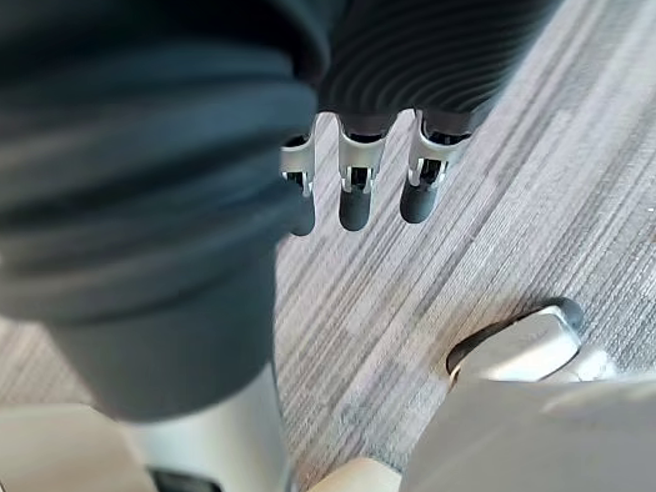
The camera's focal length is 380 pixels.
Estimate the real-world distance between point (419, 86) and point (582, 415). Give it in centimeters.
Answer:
17.8 centimeters
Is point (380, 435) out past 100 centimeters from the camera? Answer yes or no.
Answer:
no
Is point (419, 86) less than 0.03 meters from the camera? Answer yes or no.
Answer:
no
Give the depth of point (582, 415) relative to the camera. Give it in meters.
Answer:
0.175 meters
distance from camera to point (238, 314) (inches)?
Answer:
2.7 inches
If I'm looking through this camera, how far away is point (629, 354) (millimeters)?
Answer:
467 millimeters
